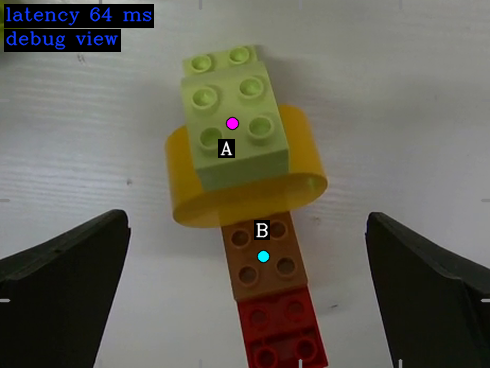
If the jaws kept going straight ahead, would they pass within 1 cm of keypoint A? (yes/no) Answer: no
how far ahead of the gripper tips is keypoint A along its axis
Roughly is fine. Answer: around 2 cm
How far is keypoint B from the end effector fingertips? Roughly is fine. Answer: around 3 cm
